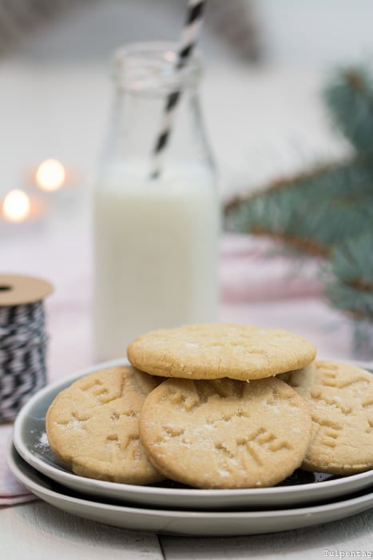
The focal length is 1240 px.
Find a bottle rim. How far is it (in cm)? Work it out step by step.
Location: (153, 67)
Edges: (113, 64), (200, 71)
Size in pixels = √((200 - 113)² + (71 - 64)²) = 87 px
Real size ≈ 4.1 cm
Depth = focal length × real size / size in pixels = 1240 × 4.1 / 87 = 58.4 cm
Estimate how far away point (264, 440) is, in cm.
42.6
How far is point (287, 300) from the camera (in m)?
0.69
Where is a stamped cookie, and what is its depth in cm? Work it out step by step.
Location: (220, 352)
Edges: (127, 352), (315, 352)
Size in pixels = 315 - 127 = 188 px
Real size ≈ 6.7 cm
Depth = focal length × real size / size in pixels = 1240 × 6.7 / 188 = 44.2 cm
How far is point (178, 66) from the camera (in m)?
0.57
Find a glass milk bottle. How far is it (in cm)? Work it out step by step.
Location: (151, 206)
Edges: (124, 355), (158, 43)
Size in pixels = √((158 - 124)² + (355 - 43)²) = 314 px
Real size ≈ 14.7 cm
Depth = focal length × real size / size in pixels = 1240 × 14.7 / 314 = 58.1 cm
